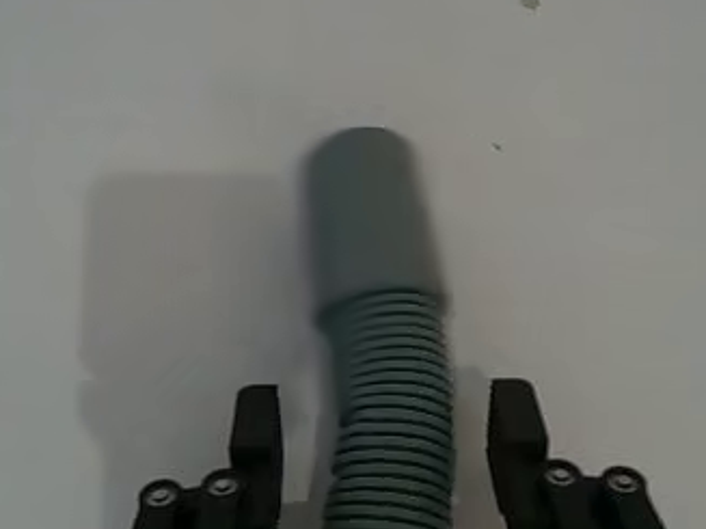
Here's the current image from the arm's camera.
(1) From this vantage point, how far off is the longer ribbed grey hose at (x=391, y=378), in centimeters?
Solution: 16.2
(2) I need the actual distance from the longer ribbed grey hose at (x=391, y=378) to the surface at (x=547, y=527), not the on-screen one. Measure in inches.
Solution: 1.5
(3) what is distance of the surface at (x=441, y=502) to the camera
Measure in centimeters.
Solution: 15.3
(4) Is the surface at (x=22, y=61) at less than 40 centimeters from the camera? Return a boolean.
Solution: True
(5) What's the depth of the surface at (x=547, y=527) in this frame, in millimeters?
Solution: 148
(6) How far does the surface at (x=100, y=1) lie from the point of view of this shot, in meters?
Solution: 0.215
